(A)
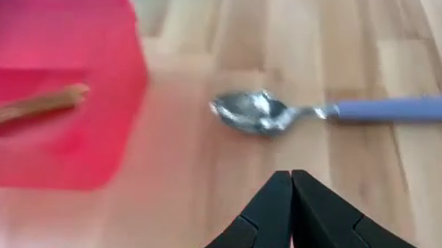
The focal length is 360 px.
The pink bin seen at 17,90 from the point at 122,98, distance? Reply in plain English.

11.6 centimeters or so.

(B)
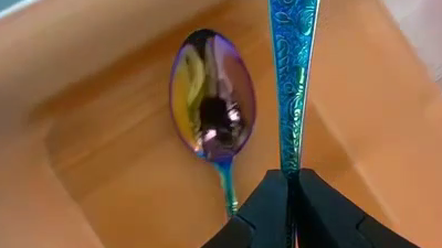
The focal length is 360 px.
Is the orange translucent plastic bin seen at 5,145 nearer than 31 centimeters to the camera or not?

Yes.

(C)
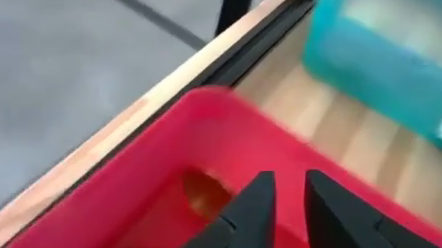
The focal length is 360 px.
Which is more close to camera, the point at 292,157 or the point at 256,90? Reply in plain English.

Closer: the point at 292,157

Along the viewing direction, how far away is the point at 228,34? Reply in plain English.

Its depth is about 28.8 centimeters.

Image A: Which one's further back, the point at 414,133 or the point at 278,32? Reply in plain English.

The point at 278,32 is further away.

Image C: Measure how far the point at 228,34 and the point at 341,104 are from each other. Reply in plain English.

10.7 centimeters or so.

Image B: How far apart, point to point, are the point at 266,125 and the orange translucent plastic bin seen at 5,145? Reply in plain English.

roughly 10.7 centimeters

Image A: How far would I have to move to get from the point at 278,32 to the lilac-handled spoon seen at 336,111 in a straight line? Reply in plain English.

Somewhere around 9.9 centimeters.

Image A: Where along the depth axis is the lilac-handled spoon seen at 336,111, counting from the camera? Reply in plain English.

Looks like 22.9 centimeters.

